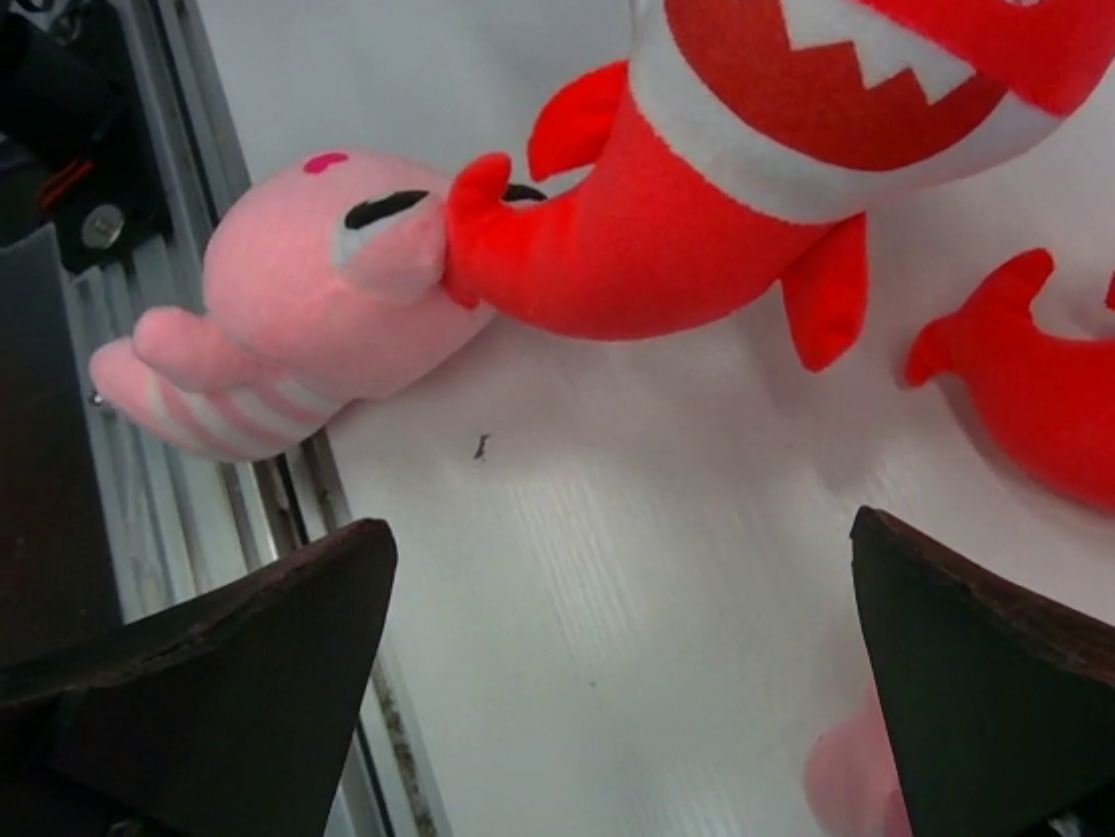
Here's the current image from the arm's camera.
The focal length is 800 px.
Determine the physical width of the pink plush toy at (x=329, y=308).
The physical width of the pink plush toy at (x=329, y=308) comes out to 3.4 in.
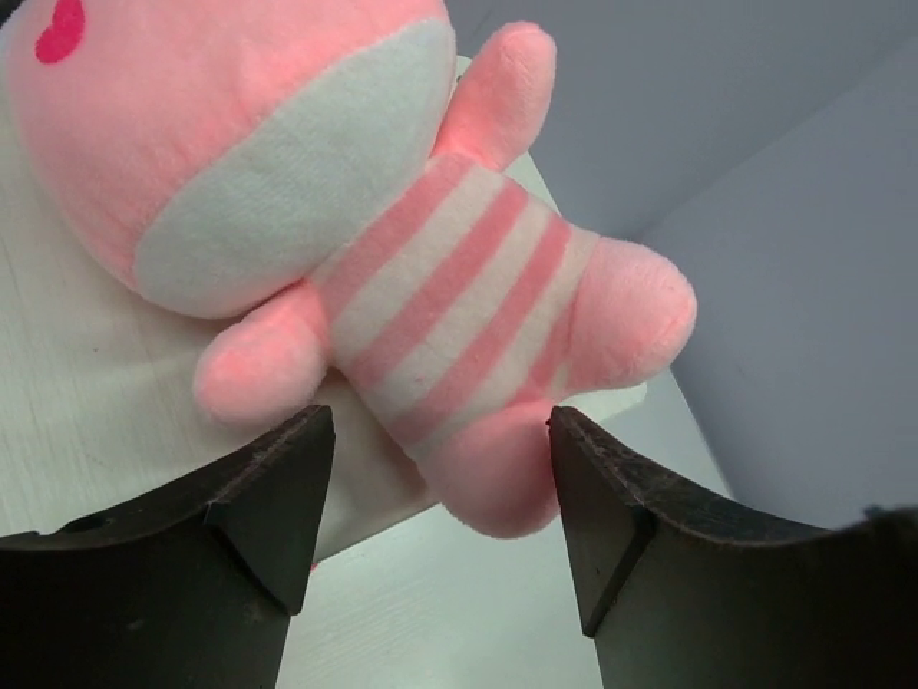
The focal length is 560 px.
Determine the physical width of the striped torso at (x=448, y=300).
The physical width of the striped torso at (x=448, y=300) comes out to 2.9 in.
